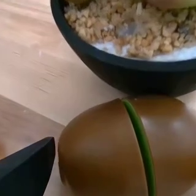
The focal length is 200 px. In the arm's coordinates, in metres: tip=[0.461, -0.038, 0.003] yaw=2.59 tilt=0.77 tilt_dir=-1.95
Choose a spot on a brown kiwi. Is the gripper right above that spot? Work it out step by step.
Brown kiwi: at (133, 155)
Spot straight below the gripper: (131, 144)
Offset right in the image ≈ 0.003 m
Offset up in the image ≈ -0.012 m
Image right, in the arm's axes = (cos(yaw), sin(yaw)) = (cos(2.59), sin(2.59)) = (-0.852, 0.524)
Image up, in the arm's axes = (-sin(yaw), cos(yaw)) = (-0.524, -0.852)
Move = offset right × image right + offset up × image up = 0.003 × (-0.852, 0.524) + (-0.012) × (-0.524, -0.852) = (0.004, 0.012) m
New position = tip + move = (0.461, -0.038) + (0.004, 0.012) = (0.465, -0.026) m
Distance to move = √(0.004² + 0.012²) = 0.013 m
Lined up (within 0.02 m)? 0.013 < 0.02, so yes
